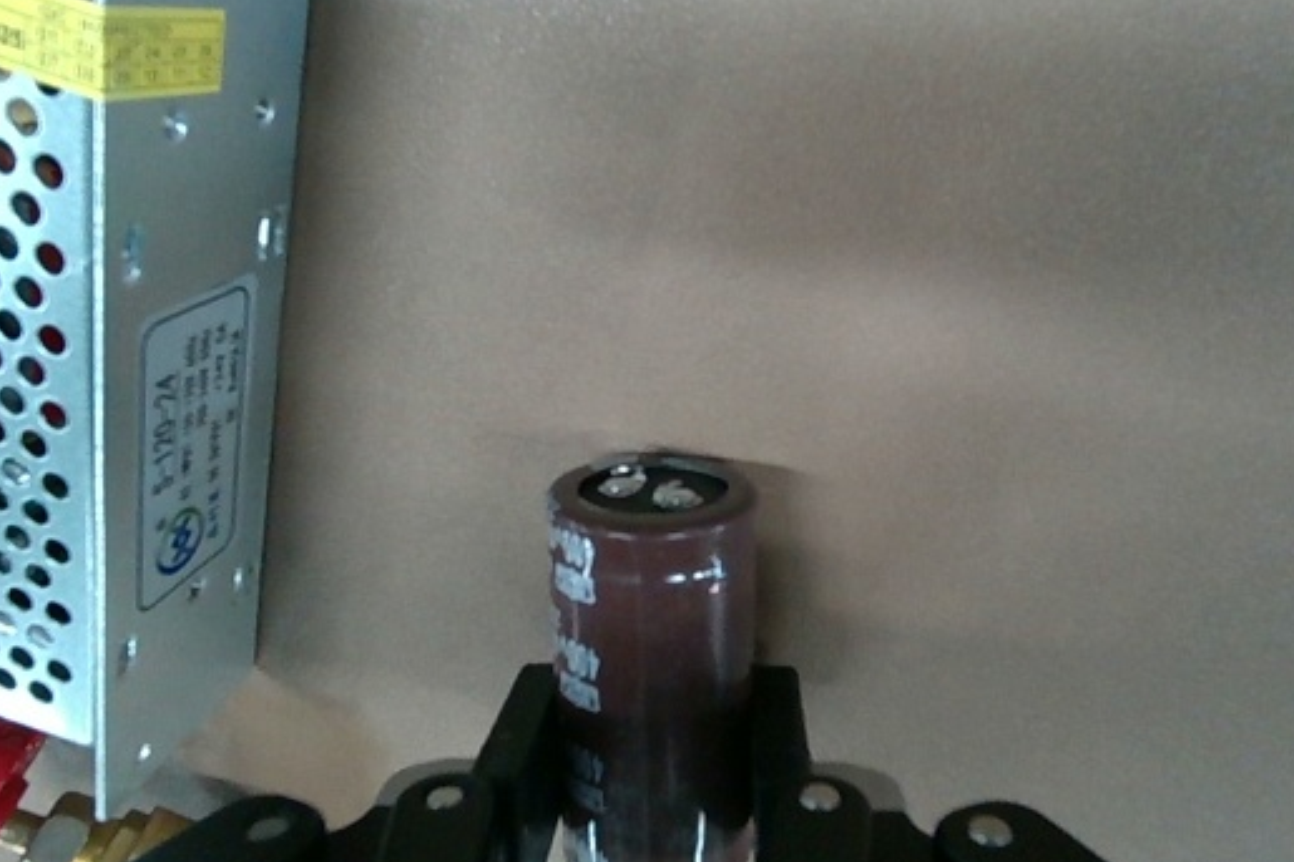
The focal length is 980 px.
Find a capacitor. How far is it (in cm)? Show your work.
Pixel: (649, 526)
Edges: (559, 683), (750, 683)
Span in the image = 750 − 559 = 191 px
Physical span ≈ 2.7 cm
Distance = focal length × physical span / span in the image = 980 × 2.7 / 191 = 13.9 cm
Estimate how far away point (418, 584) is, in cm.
17.0
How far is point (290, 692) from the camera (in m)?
0.18
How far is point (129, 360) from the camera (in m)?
0.12
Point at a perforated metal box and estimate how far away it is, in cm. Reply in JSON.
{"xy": [101, 51], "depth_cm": 10.2}
